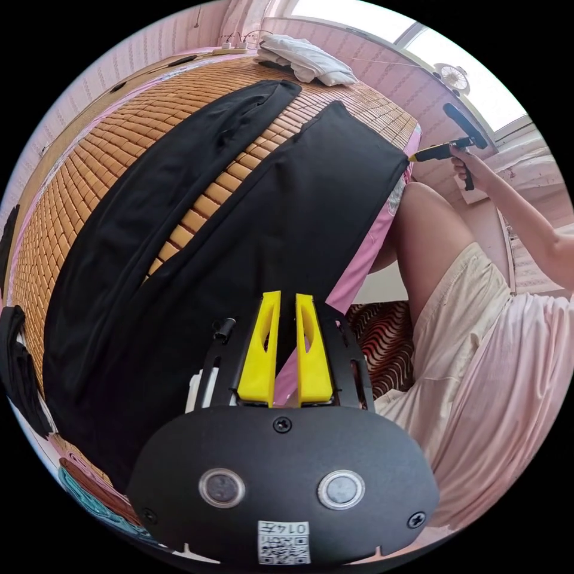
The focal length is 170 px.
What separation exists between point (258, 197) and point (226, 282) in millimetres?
117

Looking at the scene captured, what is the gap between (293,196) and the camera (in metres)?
0.20

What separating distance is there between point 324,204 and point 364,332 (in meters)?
0.32

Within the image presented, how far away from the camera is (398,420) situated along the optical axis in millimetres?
187

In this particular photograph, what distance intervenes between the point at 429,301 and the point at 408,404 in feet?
0.58

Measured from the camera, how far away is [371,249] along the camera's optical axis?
0.897 feet

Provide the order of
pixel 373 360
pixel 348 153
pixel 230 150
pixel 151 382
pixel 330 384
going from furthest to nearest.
pixel 373 360
pixel 348 153
pixel 230 150
pixel 151 382
pixel 330 384

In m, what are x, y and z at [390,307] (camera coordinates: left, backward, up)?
(-0.263, -0.385, -0.036)

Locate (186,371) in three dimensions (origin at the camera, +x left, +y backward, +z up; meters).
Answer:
(0.122, -0.167, -0.093)

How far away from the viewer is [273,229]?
19.9cm

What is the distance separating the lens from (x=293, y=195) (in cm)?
20.5

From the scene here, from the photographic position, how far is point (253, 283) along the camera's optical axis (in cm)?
19.1

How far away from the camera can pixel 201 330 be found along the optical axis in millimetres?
176

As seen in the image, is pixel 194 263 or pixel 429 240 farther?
pixel 429 240

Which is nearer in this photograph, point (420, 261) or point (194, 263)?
point (194, 263)

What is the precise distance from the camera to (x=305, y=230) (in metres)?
0.21

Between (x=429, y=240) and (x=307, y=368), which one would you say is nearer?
(x=307, y=368)

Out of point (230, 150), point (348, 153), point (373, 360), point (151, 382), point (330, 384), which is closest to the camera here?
point (330, 384)

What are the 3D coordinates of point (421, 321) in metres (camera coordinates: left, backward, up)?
(-0.235, -0.239, -0.051)

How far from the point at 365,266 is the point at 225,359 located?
26.8cm

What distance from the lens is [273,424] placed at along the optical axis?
1.81 inches

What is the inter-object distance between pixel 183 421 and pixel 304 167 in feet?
0.96
